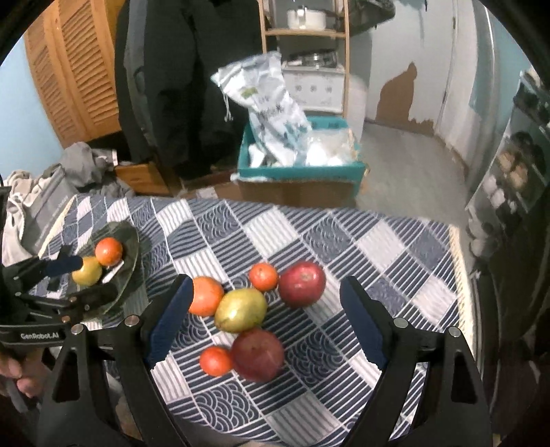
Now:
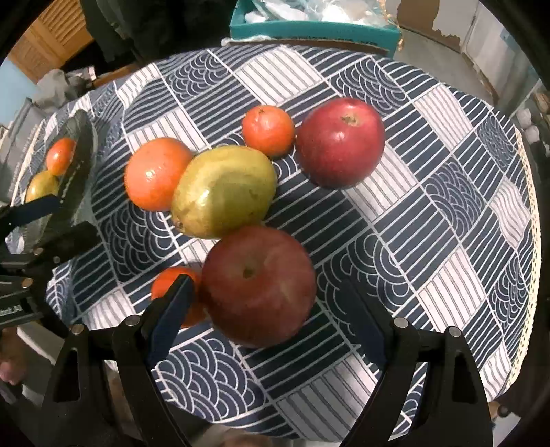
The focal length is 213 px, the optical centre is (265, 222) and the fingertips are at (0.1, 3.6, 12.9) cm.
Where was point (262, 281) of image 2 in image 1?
[259, 352]
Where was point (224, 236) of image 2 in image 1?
[241, 332]
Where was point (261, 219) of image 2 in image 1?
[259, 324]
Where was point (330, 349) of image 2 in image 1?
[295, 390]
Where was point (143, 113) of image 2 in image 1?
[184, 247]
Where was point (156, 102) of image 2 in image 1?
[192, 239]
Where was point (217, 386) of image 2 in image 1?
[232, 408]
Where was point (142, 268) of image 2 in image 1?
[186, 345]
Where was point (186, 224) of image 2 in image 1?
[223, 326]
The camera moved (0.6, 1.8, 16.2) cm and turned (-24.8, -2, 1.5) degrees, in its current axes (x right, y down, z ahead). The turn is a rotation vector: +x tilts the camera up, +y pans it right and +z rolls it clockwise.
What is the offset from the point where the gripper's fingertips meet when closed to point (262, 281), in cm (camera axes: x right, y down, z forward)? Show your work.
In image 1: (259, 352)
Lens distortion: too large to triangulate
Depth: about 9.7 cm
Right of the camera = (x - centre x) * depth / focal length = (262 - 265) * 9.7 / 213 = -0.1 cm
Down from the camera = (y - centre y) * depth / focal length = (281 - 222) * 9.7 / 213 = 2.7 cm
Offset = (right, down, depth) - fingertips = (-0.1, 2.7, 9.7) - (0.1, 3.6, 12.9) = (-0.2, -0.9, -3.2) cm
Would closing now pinch that exact spot? maybe
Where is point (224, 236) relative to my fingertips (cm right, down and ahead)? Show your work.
In image 1: (241, 332)
Lens distortion: too large to triangulate
Depth: about 13.0 cm
Right of the camera = (x - centre x) * depth / focal length = (224 - 265) * 13.0 / 213 = -2.5 cm
Down from the camera = (y - centre y) * depth / focal length = (236 - 222) * 13.0 / 213 = 0.9 cm
Offset = (right, down, depth) - fingertips = (-2.5, 0.9, 13.0) - (0.1, 3.6, 12.9) = (-2.6, -2.7, 0.1) cm
Would closing now pinch that exact spot? no
